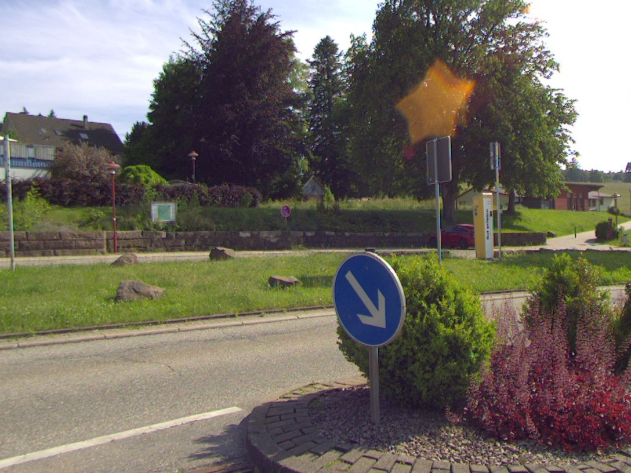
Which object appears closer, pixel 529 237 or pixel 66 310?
pixel 66 310

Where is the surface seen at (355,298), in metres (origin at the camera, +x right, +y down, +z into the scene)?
(0.27, 0.40, 3.83)

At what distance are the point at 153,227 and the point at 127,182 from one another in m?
14.8

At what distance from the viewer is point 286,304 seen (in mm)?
9934

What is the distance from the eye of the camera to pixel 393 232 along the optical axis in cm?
3649

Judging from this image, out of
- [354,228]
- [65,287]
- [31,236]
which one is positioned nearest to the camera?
[65,287]

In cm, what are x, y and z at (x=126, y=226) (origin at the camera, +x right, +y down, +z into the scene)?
(-822, -42, 2520)

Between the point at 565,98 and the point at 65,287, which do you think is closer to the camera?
the point at 65,287

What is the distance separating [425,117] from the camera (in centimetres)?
3575

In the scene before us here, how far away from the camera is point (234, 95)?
60299 mm

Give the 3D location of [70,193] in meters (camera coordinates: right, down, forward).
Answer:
(-15.27, -2.62, 36.30)

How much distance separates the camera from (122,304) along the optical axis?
360 inches

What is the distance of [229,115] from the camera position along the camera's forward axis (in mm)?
59456

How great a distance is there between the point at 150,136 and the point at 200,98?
708 centimetres

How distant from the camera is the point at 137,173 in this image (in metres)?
41.1

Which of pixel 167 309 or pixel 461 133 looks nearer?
pixel 167 309

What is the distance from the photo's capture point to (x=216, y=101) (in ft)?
213

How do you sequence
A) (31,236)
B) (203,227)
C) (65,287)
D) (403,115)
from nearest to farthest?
(65,287) → (31,236) → (203,227) → (403,115)

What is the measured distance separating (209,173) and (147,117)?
14.5 m

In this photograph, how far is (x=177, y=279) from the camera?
11.6 m

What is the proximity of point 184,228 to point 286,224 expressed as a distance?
7715 millimetres

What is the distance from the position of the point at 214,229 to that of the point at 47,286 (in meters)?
17.2

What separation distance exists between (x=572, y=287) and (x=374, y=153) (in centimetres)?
3393
